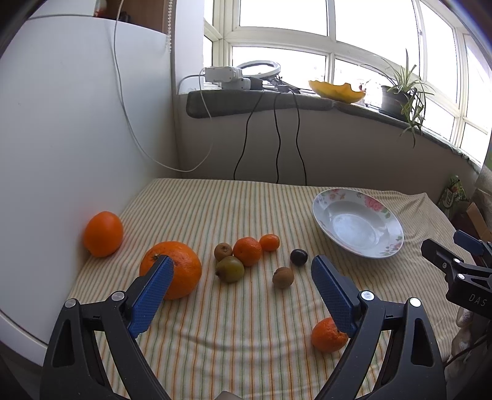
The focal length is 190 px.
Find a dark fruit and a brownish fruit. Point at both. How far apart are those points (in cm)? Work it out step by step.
Dark fruit: at (298, 256), depth ≈ 23.3 cm
Brownish fruit: at (223, 250), depth ≈ 23.7 cm
Gap in the image plane ≈ 9.8 cm
Depth gap = 23.7 - 23.3 = 0.4 cm
Distance = √(gap in the image plane² + depth gap²) = √(9.8² + 0.4²) = 9.8 cm
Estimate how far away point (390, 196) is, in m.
0.373
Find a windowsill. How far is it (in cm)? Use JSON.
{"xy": [223, 103], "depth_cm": 46.9}
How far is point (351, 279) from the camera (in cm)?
21.1
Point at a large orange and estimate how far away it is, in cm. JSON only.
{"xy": [103, 234], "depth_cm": 21.6}
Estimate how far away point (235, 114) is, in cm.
48.0
